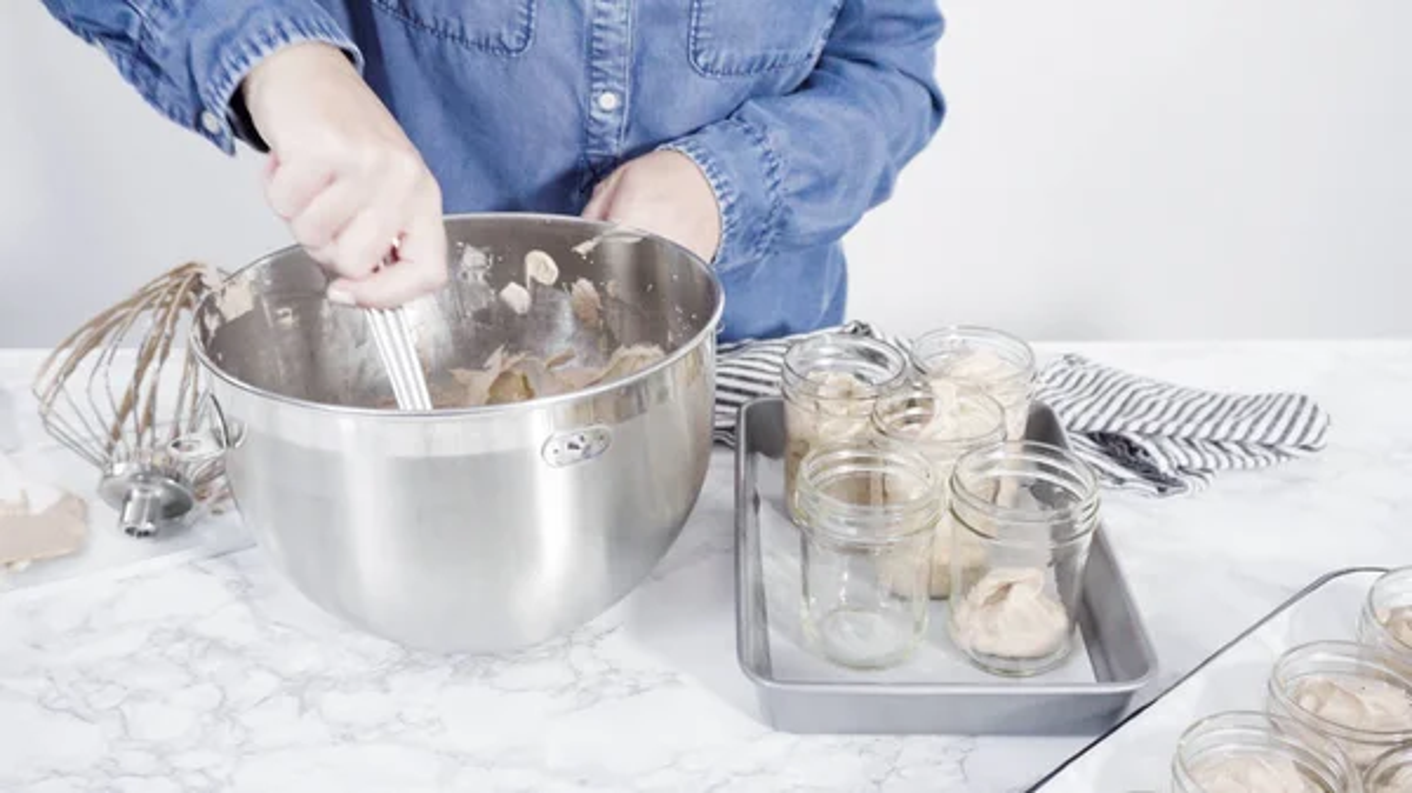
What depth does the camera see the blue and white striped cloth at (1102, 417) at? It's 121.6 centimetres away.
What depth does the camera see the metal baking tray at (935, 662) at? It's 100.7 centimetres away.
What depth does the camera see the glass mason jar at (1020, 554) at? It's 101.2 centimetres away.
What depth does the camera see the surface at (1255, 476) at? It's 119.3 centimetres away.
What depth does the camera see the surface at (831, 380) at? It's 111.5 centimetres away.
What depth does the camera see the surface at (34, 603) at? It's 107.1 centimetres away.
